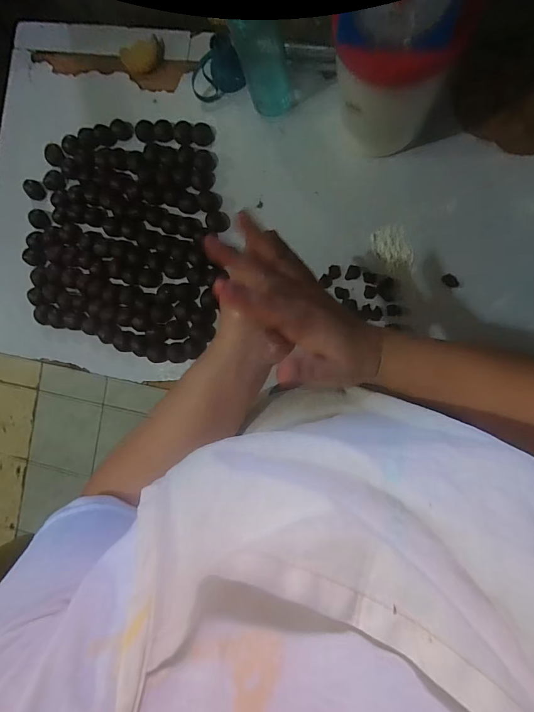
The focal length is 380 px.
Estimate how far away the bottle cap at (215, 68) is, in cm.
64.4
